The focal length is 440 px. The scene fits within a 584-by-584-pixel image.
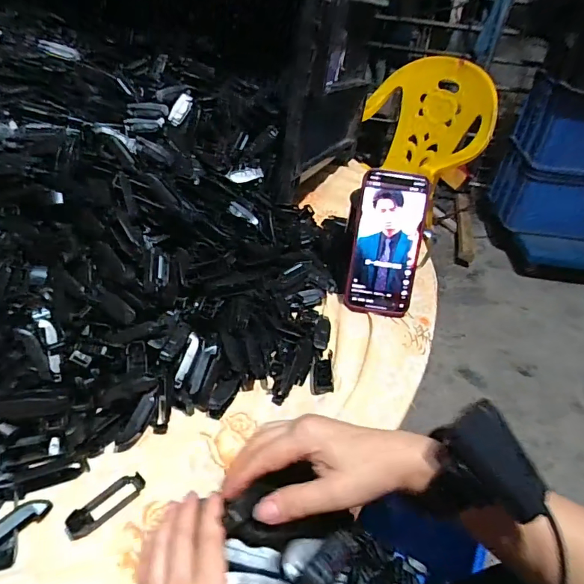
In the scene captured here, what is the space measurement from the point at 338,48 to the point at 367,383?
1.502ft

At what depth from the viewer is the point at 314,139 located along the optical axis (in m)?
0.651

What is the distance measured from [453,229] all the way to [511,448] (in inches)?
82.98

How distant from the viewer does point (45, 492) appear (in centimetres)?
33.2

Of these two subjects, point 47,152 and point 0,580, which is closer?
point 0,580

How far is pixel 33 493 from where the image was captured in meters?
0.331

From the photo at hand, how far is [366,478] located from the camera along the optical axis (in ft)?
0.959

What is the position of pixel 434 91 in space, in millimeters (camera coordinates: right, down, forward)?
(550, -775, 1730)

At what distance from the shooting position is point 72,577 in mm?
295

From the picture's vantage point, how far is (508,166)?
6.896 feet

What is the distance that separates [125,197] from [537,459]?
1431 millimetres

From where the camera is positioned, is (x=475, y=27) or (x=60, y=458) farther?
(x=475, y=27)

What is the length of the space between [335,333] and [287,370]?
0.292ft

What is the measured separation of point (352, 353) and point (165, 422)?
198mm

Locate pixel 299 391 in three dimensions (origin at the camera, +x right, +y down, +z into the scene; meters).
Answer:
(0.007, 0.096, 0.427)

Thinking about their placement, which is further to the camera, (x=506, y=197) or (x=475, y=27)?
(x=475, y=27)

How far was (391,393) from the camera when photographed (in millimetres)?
431

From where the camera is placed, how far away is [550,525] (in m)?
0.266

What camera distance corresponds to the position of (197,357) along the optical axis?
405mm

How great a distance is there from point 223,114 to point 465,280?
71.76 inches

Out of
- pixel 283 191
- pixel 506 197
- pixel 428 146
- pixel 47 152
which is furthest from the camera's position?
pixel 506 197

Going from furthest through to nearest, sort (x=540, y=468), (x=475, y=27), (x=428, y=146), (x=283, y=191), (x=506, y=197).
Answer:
1. (x=475, y=27)
2. (x=506, y=197)
3. (x=428, y=146)
4. (x=540, y=468)
5. (x=283, y=191)

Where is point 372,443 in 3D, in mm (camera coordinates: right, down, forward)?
(55, 104, 302)
